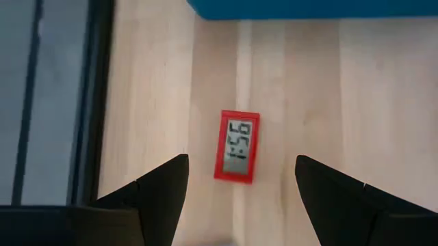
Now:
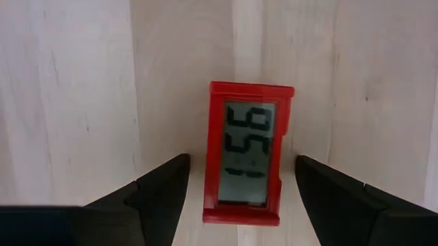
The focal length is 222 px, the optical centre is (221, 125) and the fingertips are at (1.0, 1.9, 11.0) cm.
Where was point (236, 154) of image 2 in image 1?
[232, 146]
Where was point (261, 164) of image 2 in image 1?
[245, 151]
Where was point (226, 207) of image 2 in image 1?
[226, 172]
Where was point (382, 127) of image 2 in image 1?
[314, 139]
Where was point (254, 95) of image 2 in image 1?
[242, 117]
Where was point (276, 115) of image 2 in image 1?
[252, 127]
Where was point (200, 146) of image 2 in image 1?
[215, 140]
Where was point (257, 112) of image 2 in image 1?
[243, 125]
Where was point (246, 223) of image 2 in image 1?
[236, 181]
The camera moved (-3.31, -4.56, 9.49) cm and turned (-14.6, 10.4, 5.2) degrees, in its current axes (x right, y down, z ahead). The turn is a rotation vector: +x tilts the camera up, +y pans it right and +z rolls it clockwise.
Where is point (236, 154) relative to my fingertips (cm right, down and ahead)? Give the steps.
Match in image 1: (232, 146)
Lens distortion: small
Without the rotation = (232, 146) rotated by (14.6, -10.4, -5.2) degrees = (191, 90)
Disparity in y = 90 - 154 = -64 px
Pixels from centre = 90 - 125 = -35 px
Depth = (focal length * move down - pixels from centre * move ahead) / disparity = (222 * (-4.56) - (-35) * 9.49) / (-64) = (-1012.32 - (-332.15)) / (-64) = -680.17 / (-64) = 10.6 cm
Right of the camera = (x - centre x) * depth / focal length = (236 - 221) * 10.6 / 222 = 0.7 cm
Down from the camera = (y - centre y) * depth / focal length = (154 - 125) * 10.6 / 222 = 1.4 cm
From the fingertips = (right, down, depth) - fingertips = (0.7, 1.4, 10.6) - (1.0, 1.9, 11.0) = (-0.3, -0.5, -0.4) cm
If I closed now, would that point be between the fingertips? yes
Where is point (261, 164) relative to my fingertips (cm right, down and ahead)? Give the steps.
Match in image 1: (245, 151)
Lens distortion: small
Without the rotation = (245, 151) rotated by (14.6, -10.4, -5.2) degrees = (204, 94)
Disparity in y = 94 - 164 = -70 px
Pixels from centre = 94 - 125 = -31 px
Depth = (focal length * move down - pixels from centre * move ahead) / disparity = (222 * (-4.56) - (-31) * 9.49) / (-70) = (-1012.32 - (-294.19)) / (-70) = -718.13 / (-70) = 10.3 cm
Right of the camera = (x - centre x) * depth / focal length = (261 - 221) * 10.3 / 222 = 1.9 cm
Down from the camera = (y - centre y) * depth / focal length = (164 - 125) * 10.3 / 222 = 1.8 cm
From the fingertips = (right, down, depth) - fingertips = (1.9, 1.8, 10.3) - (1.0, 1.9, 11.0) = (0.9, -0.1, -0.7) cm
If I closed now, would that point be between the fingertips? yes
